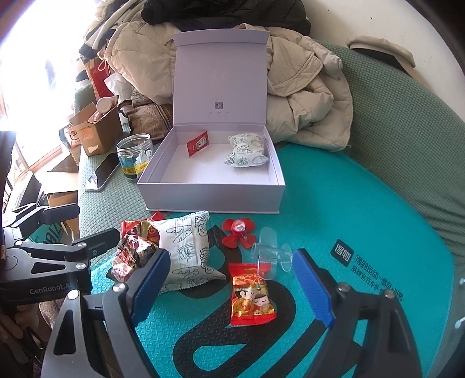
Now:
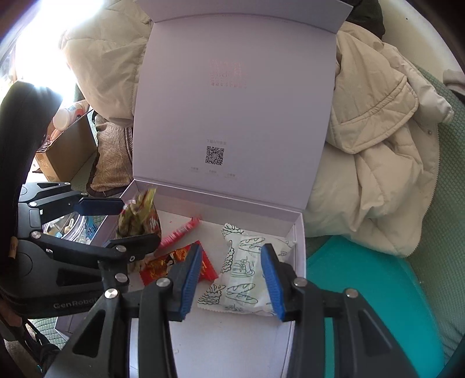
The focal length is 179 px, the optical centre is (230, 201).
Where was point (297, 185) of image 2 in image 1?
[258, 112]
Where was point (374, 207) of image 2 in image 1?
[301, 115]
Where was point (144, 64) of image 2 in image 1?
[177, 68]
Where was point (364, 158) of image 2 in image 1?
[292, 97]
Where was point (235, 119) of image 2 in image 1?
[226, 89]
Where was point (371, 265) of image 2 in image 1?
[320, 155]
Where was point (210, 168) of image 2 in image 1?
[217, 111]
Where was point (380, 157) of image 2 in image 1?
[301, 95]
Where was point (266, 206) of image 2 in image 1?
[246, 124]
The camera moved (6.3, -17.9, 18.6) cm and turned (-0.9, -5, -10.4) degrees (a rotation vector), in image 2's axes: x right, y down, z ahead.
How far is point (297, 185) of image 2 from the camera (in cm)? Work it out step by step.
Match in image 1: (258, 112)
Lens distortion: too large to triangulate
Depth: about 18.4 cm
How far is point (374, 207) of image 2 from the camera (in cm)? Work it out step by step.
Match in image 1: (301, 115)
Lens distortion: too large to triangulate
Depth: about 16.1 cm
